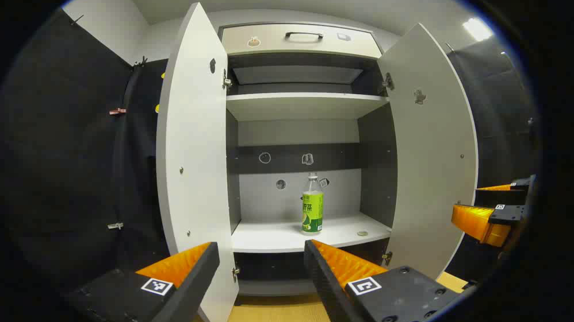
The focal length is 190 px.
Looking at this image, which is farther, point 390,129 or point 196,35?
point 390,129

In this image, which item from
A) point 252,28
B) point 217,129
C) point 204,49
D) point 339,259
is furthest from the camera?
point 252,28

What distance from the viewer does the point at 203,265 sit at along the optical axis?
10.3cm

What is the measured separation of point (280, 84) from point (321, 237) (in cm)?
65.3

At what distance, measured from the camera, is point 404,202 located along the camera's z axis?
1.386ft

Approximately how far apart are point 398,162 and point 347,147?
296 mm

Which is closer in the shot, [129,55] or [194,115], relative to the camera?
[194,115]

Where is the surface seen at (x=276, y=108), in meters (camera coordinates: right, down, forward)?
(-0.031, -0.189, 0.563)

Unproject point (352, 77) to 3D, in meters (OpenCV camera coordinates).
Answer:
(0.275, -0.371, 0.634)

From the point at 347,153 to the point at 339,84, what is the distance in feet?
1.109

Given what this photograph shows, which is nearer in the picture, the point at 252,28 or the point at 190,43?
the point at 190,43

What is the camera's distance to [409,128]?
1.296 feet

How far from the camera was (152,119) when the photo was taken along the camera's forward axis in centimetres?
79.0

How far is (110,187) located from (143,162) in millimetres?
262

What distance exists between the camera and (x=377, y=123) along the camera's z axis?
0.577 meters

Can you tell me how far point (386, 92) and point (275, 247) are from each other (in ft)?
1.964

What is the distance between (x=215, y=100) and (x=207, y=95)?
0.166ft

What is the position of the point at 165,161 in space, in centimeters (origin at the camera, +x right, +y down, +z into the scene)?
(-13.2, 0.1, 17.0)

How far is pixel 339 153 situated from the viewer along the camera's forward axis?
0.734 metres

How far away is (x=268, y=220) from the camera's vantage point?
69.2 cm

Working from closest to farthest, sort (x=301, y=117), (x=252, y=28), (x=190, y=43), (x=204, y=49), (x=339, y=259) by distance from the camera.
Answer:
(x=339, y=259)
(x=190, y=43)
(x=204, y=49)
(x=252, y=28)
(x=301, y=117)

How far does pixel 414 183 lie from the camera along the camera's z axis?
38.2cm

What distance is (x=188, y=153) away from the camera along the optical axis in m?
0.228
